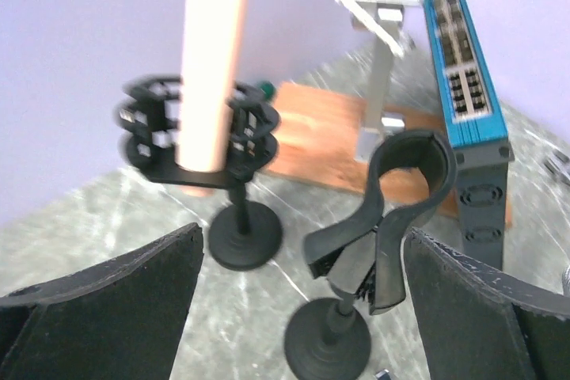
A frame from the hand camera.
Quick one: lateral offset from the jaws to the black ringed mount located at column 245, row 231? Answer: left by 9.7cm
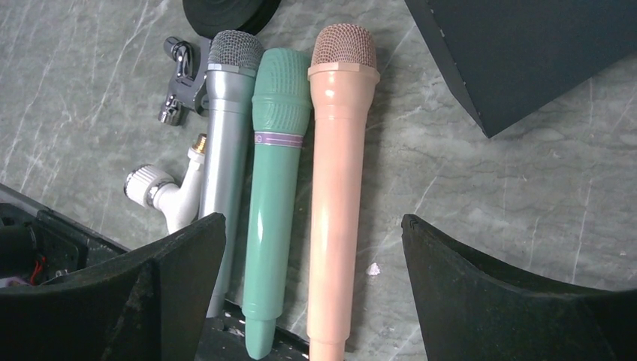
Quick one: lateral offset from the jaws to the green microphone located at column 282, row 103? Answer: left by 2.5cm
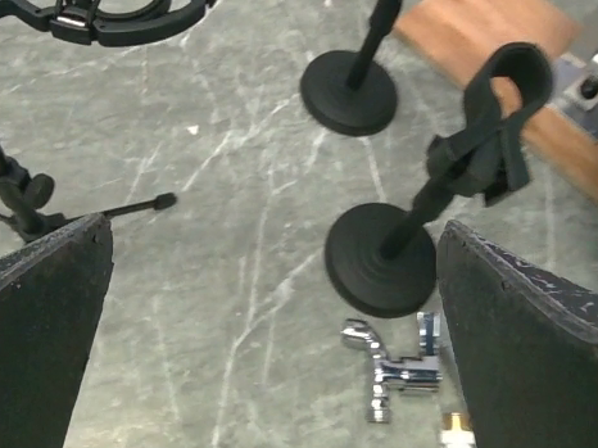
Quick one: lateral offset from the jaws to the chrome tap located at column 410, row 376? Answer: right by 9.6cm
